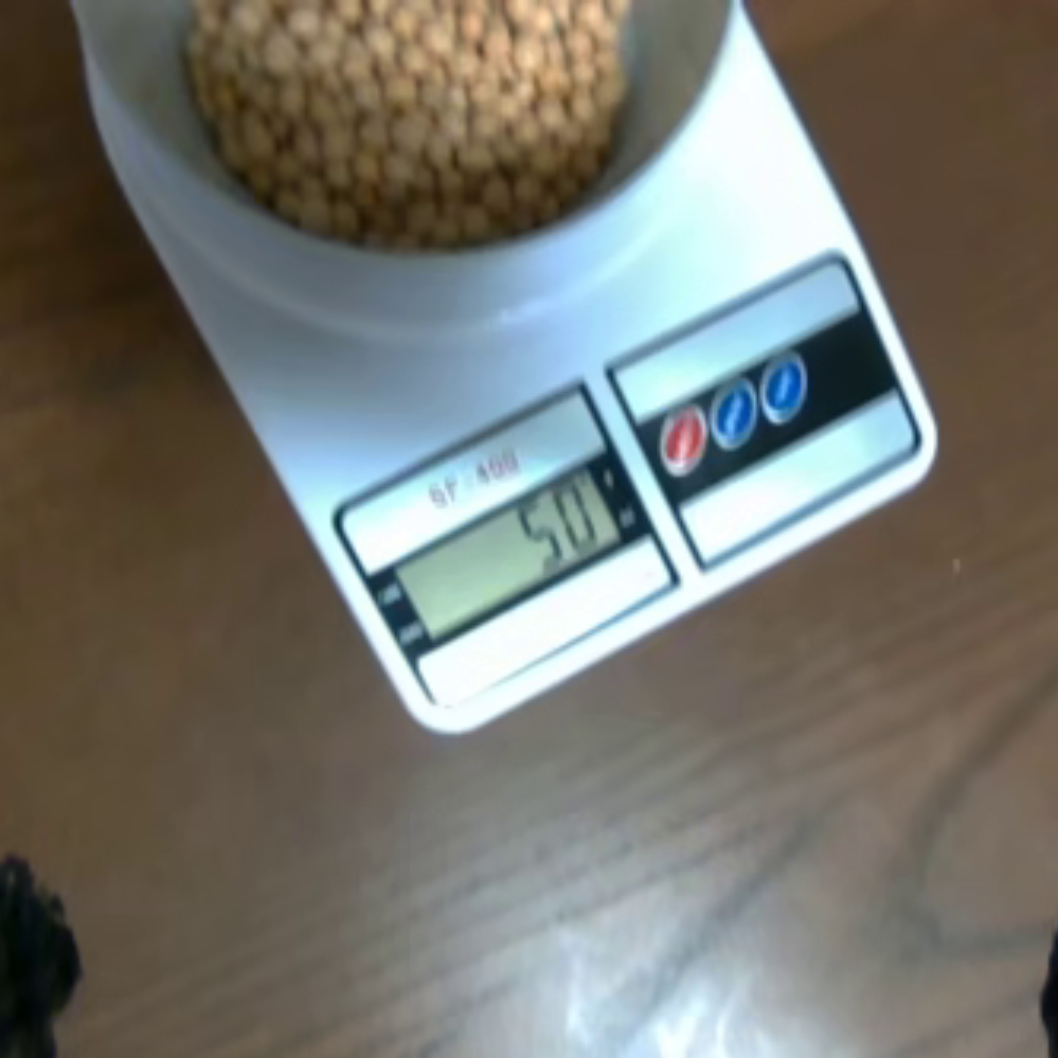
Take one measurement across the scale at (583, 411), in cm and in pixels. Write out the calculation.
Real span ≈ 15.1 cm
Edges: (234, 388), (784, 89)
Span in pixels = √((784 − 234)² + (388 − 89)²) = 626 px
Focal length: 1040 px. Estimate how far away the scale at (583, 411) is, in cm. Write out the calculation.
Distance from the camera = focal length × real span / span in pixels = 1040 × 15.1 / 626 = 25.1 cm
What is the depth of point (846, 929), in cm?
27.7
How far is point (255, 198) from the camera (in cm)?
21.2
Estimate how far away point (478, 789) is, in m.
0.26
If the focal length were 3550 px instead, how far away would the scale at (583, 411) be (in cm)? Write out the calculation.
Distance from the camera = focal length × real span / span in pixels = 3550 × 15.1 / 626 = 85.6 cm
